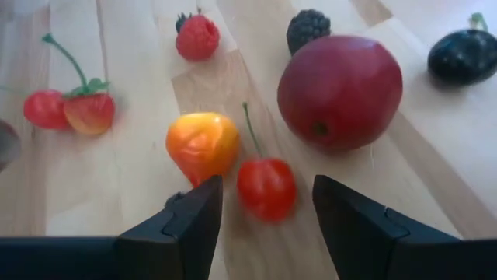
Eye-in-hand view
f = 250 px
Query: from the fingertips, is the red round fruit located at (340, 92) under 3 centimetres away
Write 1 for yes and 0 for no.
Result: 0
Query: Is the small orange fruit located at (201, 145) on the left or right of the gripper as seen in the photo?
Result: Left, as far as I can tell.
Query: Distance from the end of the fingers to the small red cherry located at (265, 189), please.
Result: 0.01 metres away.
